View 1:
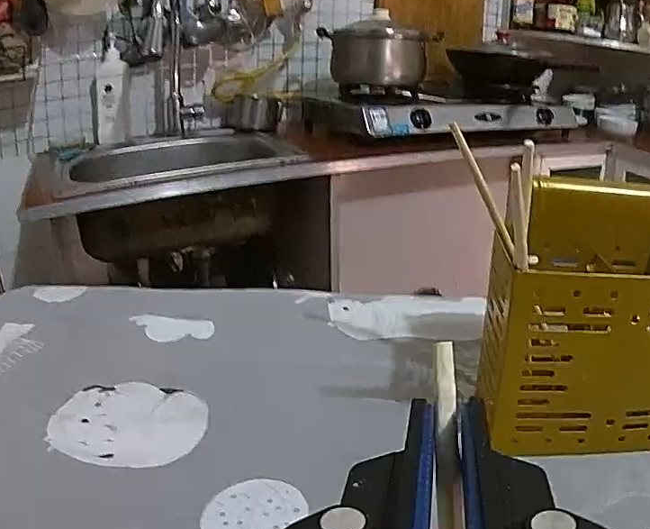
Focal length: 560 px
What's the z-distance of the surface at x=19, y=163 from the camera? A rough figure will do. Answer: Approximately 1.33 metres
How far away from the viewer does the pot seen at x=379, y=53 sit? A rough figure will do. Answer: Approximately 1.28 metres
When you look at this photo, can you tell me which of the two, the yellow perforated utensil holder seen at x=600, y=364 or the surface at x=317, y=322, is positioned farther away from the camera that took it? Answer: The surface at x=317, y=322
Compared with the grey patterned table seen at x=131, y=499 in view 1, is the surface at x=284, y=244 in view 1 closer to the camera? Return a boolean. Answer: False
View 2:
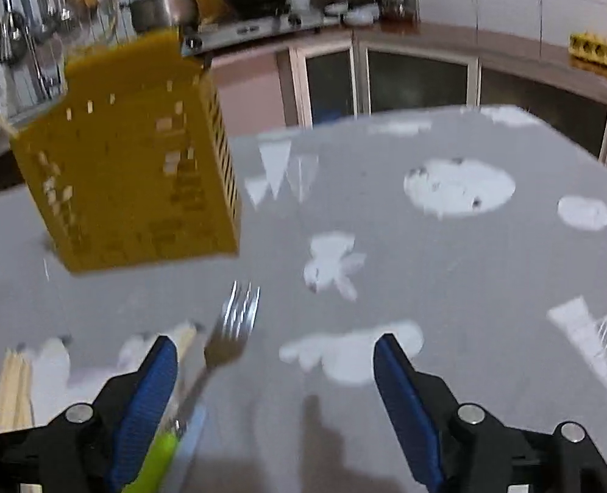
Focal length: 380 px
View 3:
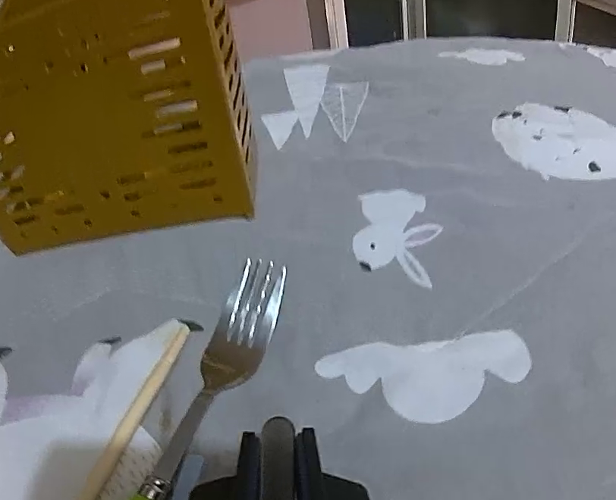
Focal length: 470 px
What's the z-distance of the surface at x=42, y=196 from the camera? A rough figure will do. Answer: Approximately 0.22 metres
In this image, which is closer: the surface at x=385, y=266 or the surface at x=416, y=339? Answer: The surface at x=416, y=339
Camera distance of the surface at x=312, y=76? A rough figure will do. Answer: Approximately 0.35 metres
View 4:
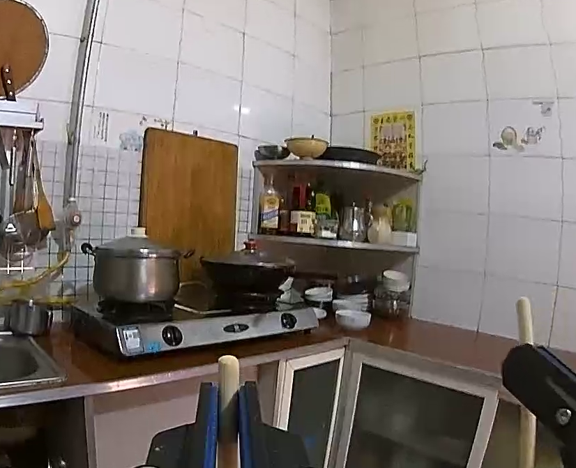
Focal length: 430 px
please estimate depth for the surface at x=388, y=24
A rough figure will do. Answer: Approximately 2.04 metres
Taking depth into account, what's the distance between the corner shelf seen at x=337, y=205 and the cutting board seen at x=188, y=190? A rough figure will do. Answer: Approximately 0.71 metres
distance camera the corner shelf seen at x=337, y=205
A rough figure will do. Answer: Approximately 1.98 metres
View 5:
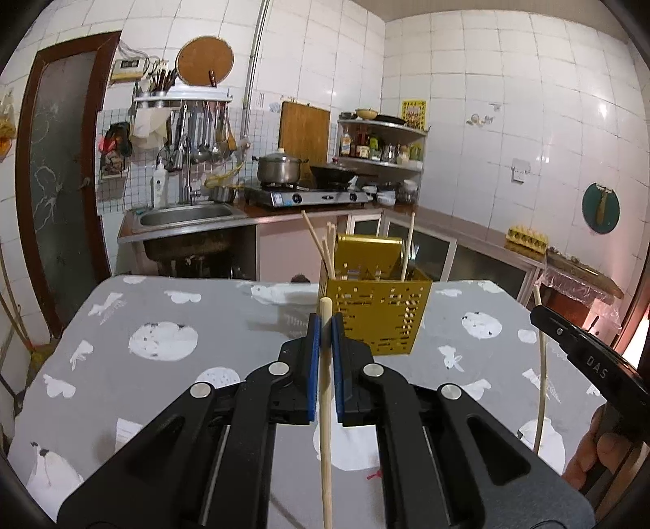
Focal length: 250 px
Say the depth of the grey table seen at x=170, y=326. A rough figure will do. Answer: Approximately 0.35 metres
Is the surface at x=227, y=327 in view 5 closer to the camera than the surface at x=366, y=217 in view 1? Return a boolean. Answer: True
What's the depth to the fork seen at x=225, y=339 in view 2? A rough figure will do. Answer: Approximately 0.22 metres
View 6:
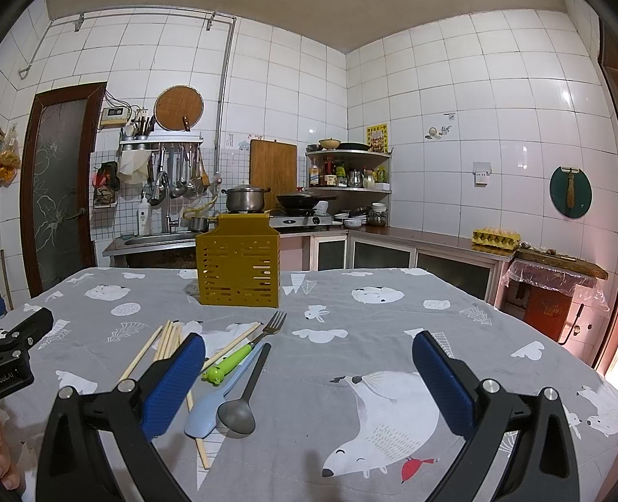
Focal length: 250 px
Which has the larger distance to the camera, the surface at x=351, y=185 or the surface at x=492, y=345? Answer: The surface at x=351, y=185
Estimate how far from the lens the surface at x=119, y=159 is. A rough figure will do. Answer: Approximately 1.16 metres
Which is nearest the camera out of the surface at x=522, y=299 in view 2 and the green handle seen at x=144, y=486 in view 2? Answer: The green handle seen at x=144, y=486 in view 2
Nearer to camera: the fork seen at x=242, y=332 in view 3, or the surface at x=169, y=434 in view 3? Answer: The surface at x=169, y=434 in view 3
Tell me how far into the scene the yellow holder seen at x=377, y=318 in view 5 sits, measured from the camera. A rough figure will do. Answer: Approximately 0.34 metres
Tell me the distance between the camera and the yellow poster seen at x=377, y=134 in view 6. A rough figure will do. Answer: Approximately 2.13 metres
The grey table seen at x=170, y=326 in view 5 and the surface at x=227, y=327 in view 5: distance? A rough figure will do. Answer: Approximately 0.10 metres
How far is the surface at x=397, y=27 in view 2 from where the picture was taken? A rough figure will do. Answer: Approximately 1.37 metres
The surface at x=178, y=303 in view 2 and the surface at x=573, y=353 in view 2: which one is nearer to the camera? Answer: The surface at x=573, y=353 in view 2
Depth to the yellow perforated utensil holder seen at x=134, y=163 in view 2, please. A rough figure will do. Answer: Approximately 0.23 metres
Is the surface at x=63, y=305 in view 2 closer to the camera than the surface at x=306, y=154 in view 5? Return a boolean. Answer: True
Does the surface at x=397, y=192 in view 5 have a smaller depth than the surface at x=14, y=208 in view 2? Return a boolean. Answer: False
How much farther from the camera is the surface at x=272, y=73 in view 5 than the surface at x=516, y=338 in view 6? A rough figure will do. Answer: 1.06 metres
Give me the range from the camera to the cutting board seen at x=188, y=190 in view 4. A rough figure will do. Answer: Approximately 1.61 metres
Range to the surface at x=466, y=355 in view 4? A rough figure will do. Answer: Approximately 1.28 metres
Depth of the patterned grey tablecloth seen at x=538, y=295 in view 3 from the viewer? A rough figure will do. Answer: Approximately 0.18 metres
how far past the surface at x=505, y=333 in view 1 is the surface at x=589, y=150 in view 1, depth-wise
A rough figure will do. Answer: Approximately 1.14 metres
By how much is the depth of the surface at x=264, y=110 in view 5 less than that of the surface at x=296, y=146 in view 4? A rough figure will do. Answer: 0.33 metres
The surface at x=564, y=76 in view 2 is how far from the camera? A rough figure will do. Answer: Approximately 0.81 metres
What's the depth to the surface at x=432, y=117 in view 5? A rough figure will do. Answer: Approximately 1.74 metres
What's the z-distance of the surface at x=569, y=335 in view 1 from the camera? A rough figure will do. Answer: Approximately 0.29 metres
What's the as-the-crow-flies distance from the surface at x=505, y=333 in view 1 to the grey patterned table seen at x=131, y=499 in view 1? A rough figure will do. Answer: Approximately 0.24 metres
